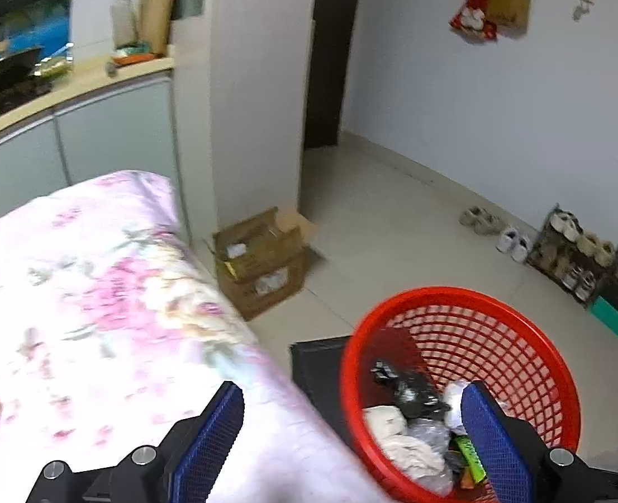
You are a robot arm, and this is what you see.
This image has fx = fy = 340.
> The spot at (435, 107) vs the spot at (586, 130), which is nearer the lens?
spot at (586, 130)
> Is the spot at (337, 361) or the spot at (595, 368) the nearer one?
spot at (337, 361)
> The spot at (169, 337) or the spot at (286, 346), which one's closer?
spot at (169, 337)
> Give an estimate of the distance between the spot at (435, 107) and the spot at (595, 368). Answer in cm. Digits only.
160.4
> Need depth of the spot at (515, 236) from the camera. Answer in cm. Digits only.
151.1
> Any idea how far the spot at (337, 361) is from the spot at (515, 236)? Answer in cm. Digits only.
147.8
